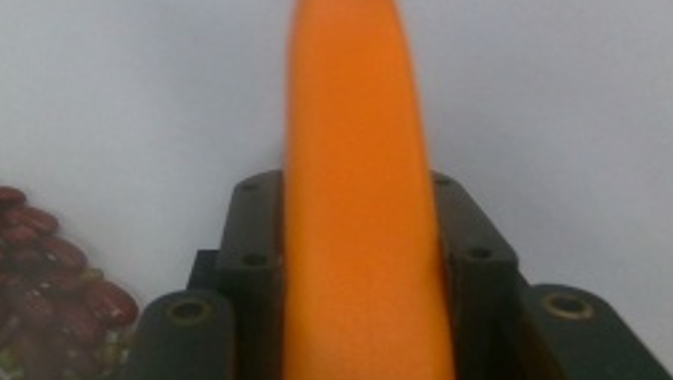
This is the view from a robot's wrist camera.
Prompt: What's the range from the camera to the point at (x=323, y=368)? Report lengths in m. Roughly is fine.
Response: Approximately 0.07 meters.

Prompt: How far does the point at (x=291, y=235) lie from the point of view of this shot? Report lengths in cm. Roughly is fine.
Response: Approximately 9 centimeters.

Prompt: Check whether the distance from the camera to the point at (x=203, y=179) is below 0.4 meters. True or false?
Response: True.

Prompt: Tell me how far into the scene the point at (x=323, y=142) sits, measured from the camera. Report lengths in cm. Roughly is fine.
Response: Approximately 9 centimeters.

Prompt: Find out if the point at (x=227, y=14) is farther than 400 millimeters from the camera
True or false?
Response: False.

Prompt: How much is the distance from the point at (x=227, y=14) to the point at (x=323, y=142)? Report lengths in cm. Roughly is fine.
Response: Approximately 11 centimeters.

